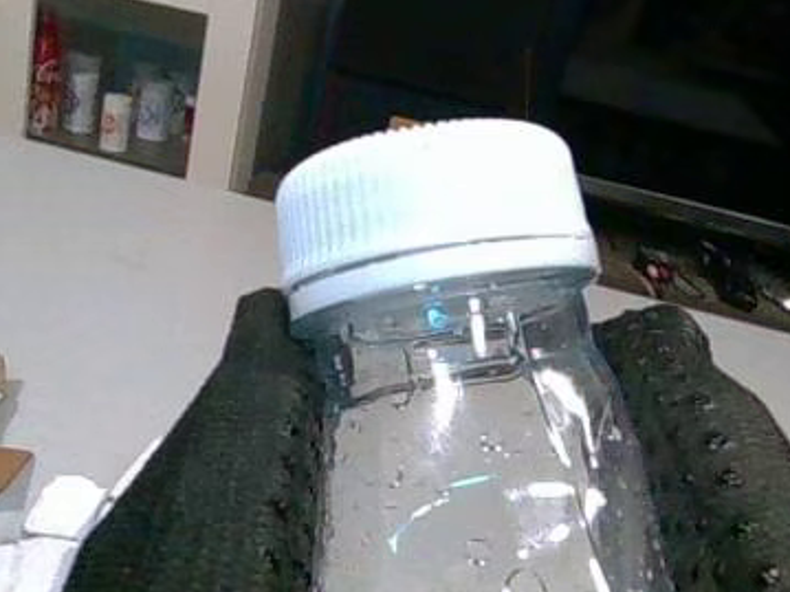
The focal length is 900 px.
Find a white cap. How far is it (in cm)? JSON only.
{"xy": [463, 199], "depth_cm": 8.1}
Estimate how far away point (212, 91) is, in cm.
105.7
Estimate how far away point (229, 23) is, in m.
1.028
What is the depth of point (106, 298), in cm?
50.5
